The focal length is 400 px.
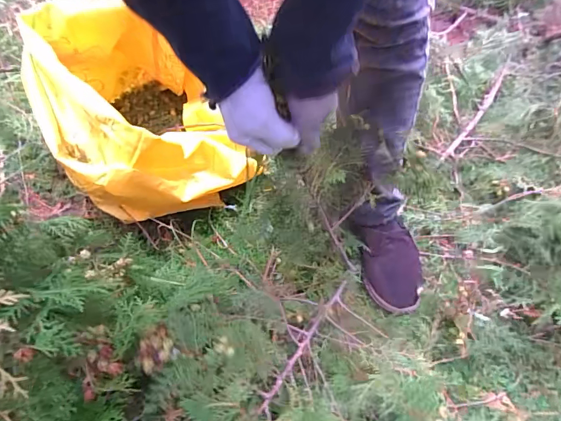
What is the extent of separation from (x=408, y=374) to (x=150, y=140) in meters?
0.485

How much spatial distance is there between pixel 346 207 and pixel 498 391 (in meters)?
0.348

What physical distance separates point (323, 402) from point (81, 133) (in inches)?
21.04

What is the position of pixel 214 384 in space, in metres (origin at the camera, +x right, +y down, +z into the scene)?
(-0.079, 0.206, 0.464)

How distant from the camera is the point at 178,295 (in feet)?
1.981

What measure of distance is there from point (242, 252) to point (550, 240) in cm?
48.1

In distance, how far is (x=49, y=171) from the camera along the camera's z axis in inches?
31.70

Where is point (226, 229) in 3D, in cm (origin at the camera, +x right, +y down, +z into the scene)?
(-10.3, 3.6, 74.8)

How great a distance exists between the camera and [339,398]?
21.37 inches

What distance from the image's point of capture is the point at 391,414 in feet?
1.641

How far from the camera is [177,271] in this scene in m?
0.676

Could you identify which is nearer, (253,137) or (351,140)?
(253,137)

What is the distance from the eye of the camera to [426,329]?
63.1 cm

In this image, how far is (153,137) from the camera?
0.590 metres

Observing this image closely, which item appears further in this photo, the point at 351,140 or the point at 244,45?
the point at 351,140

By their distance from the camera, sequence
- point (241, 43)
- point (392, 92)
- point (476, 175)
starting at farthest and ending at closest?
1. point (476, 175)
2. point (392, 92)
3. point (241, 43)

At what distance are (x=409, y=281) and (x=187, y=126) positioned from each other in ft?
1.633

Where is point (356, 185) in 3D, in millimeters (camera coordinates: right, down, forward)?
(118, -39, 667)

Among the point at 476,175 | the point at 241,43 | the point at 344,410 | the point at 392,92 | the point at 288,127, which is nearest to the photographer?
the point at 241,43

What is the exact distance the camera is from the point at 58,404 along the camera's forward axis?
1.188ft

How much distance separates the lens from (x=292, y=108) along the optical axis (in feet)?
1.381

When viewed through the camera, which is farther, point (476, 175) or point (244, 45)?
point (476, 175)
